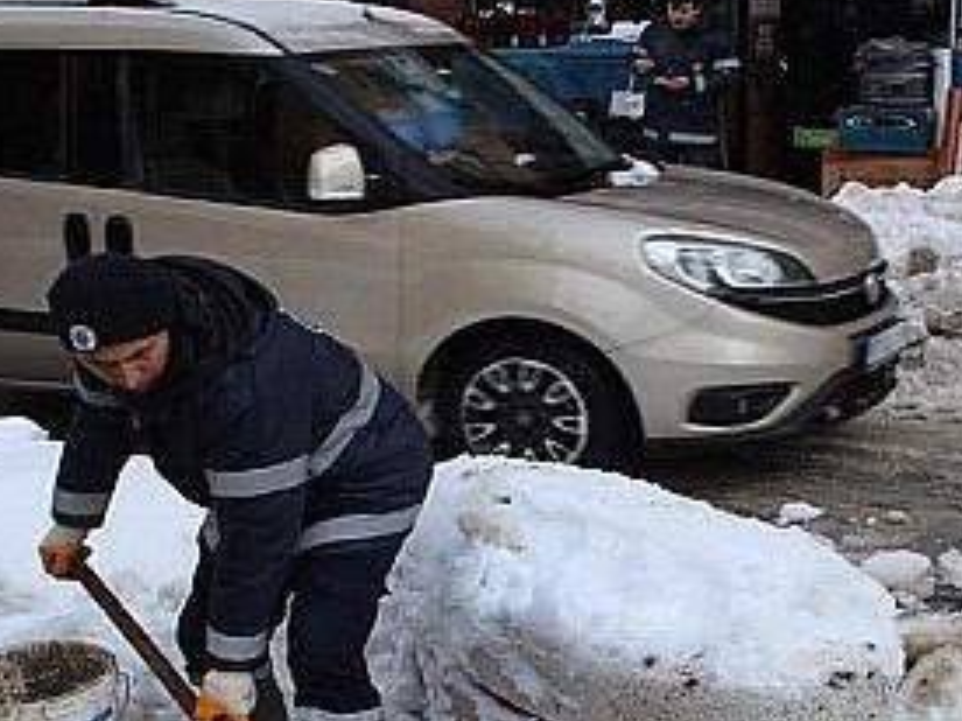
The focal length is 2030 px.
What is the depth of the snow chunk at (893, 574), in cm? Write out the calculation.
Edge pixels: (859, 565), (936, 579)
Actual size ~ 27.3 cm
Apparent size = sqrt((936 - 859)**2 + (579 - 565)**2) = 78 px
Distance from the camera = focal length * actual size / apparent size = 2030 * 27.3 / 78 = 710.5 cm
